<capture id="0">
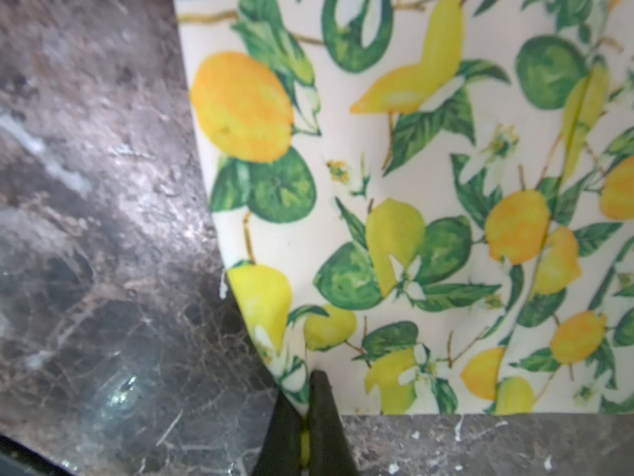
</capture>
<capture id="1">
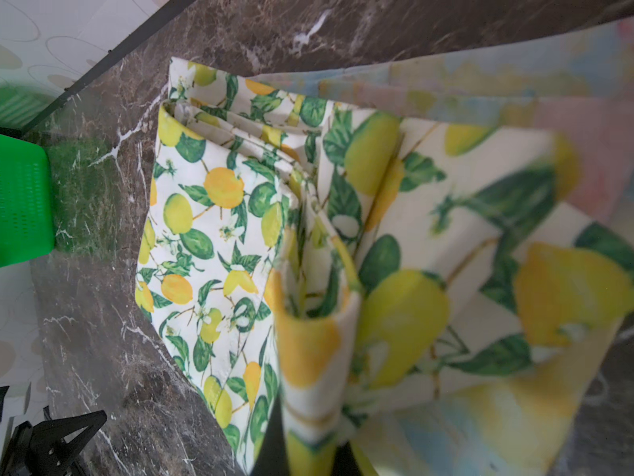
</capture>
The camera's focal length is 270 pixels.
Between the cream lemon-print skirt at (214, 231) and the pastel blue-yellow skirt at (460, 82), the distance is 15 centimeters.
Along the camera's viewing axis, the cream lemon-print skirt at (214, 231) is 16 centimeters out.
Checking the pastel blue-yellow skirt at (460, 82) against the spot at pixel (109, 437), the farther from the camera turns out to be the spot at pixel (109, 437).
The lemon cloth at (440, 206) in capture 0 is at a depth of 9 centimeters.
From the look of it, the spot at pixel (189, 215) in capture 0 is 8 centimeters from the camera.
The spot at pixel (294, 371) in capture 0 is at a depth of 9 centimeters.
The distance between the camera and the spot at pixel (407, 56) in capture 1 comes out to 14 centimeters.
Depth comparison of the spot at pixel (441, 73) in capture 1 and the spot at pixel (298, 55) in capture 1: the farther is the spot at pixel (298, 55) in capture 1.
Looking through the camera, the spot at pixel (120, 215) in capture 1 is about 34 centimeters away.
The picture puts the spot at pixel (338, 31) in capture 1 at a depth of 15 centimeters.
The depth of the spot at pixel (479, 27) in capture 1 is 12 centimeters.
